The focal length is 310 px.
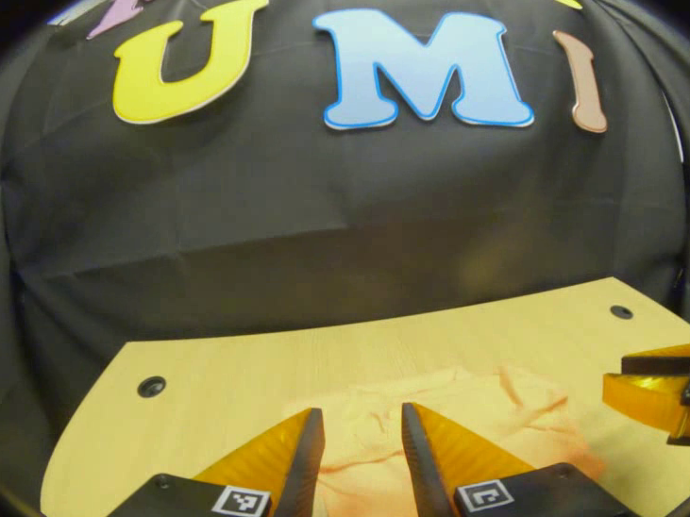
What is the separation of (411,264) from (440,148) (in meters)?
0.23

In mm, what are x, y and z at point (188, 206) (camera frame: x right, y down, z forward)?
(-280, -112, 484)

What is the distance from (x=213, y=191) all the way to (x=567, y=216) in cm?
68.1

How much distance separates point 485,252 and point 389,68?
0.41m

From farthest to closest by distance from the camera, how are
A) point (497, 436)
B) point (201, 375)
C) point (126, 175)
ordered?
point (126, 175) > point (201, 375) > point (497, 436)

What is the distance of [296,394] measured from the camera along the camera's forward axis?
1.168ft

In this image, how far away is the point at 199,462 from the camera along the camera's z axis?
0.24 meters

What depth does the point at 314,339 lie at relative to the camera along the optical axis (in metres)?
0.48

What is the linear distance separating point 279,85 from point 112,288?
22.25 inches

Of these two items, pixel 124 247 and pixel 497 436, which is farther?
pixel 124 247

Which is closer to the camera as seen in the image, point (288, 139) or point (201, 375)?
point (201, 375)

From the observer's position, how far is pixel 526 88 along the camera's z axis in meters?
0.42

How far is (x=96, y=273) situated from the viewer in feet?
1.63

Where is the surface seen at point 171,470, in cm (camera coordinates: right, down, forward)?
(-20.7, 26.9, 22.0)

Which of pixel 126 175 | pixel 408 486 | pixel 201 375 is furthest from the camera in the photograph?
pixel 126 175

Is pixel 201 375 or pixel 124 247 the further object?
pixel 124 247

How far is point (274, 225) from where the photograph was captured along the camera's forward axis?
49.5 cm

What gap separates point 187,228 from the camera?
49.2 centimetres

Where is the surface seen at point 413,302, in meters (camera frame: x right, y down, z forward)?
(0.125, 0.090, 0.532)

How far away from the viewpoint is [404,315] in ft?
1.77

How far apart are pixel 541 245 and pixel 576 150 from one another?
260 millimetres

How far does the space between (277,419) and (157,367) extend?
0.896 ft

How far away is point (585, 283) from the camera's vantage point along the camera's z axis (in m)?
0.53
